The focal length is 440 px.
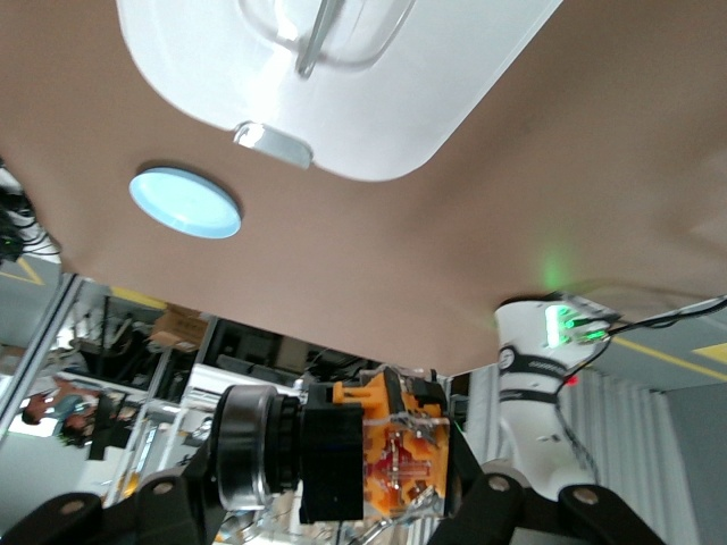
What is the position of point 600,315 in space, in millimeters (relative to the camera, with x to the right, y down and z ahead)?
(454, 79, 847)

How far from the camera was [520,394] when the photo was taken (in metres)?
0.780

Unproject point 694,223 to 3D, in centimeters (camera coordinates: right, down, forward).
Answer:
(44.3, -6.9, 58.7)

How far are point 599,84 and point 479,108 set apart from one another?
117 millimetres

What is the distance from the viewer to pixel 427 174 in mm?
595

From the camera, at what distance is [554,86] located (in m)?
0.443

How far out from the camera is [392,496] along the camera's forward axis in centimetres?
12.4

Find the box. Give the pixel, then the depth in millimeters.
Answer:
(341, 81), 297 millimeters

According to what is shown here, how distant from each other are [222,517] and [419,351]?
1.169 metres

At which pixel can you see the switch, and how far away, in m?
(375,460), 0.124 m

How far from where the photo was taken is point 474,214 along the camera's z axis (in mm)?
655

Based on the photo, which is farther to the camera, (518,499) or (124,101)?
(124,101)

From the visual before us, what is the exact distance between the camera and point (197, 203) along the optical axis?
76.6 centimetres

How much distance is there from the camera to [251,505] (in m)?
0.122

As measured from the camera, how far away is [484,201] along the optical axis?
623mm

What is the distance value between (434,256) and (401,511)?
2.218 ft

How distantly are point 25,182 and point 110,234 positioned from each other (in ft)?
0.588

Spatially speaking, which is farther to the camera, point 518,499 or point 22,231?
point 22,231

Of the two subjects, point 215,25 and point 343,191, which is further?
point 343,191
